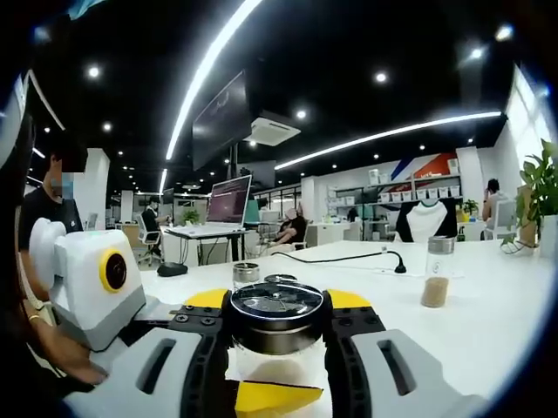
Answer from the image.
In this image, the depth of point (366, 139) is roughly 3397mm.
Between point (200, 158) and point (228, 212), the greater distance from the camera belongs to point (200, 158).
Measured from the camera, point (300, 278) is 478mm away.
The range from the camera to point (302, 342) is 76mm.
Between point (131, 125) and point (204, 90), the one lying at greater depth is point (131, 125).
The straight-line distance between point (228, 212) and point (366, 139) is 3645mm.
